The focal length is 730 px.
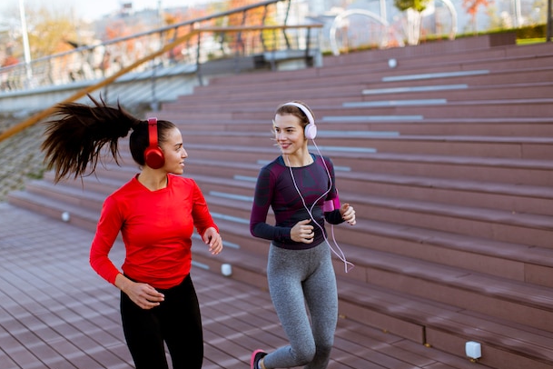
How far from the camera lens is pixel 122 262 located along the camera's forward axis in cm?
789

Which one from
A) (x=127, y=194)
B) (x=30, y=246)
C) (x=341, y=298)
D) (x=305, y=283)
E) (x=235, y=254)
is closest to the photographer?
(x=127, y=194)

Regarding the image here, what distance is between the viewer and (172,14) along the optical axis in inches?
1988

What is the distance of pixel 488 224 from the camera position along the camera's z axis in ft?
18.0

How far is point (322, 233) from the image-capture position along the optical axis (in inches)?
144

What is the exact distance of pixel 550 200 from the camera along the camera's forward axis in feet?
17.7

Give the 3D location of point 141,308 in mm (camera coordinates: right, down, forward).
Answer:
(-570, 522, 3067)

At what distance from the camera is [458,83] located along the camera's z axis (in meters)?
8.28

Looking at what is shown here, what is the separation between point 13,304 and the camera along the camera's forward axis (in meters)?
6.63

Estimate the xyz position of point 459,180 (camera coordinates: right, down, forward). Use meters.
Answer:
(1.60, -0.04, 6.37)

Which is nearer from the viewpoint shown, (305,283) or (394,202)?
(305,283)

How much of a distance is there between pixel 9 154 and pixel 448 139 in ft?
37.0

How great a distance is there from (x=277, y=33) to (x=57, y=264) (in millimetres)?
8567

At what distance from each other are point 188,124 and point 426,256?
6843 mm

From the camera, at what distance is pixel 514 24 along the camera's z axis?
12.6 meters

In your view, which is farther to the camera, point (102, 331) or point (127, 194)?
point (102, 331)

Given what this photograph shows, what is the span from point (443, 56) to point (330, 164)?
19.4 feet

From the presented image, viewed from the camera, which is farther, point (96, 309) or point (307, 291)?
point (96, 309)

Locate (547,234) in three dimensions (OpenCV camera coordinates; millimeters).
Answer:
(1905, 355, 5121)

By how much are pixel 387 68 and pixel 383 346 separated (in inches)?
222

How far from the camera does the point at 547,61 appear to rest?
25.9 ft

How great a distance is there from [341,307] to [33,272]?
379 cm

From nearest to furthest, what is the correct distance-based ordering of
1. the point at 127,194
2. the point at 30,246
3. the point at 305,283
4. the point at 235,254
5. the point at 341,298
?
the point at 127,194 < the point at 305,283 < the point at 341,298 < the point at 235,254 < the point at 30,246
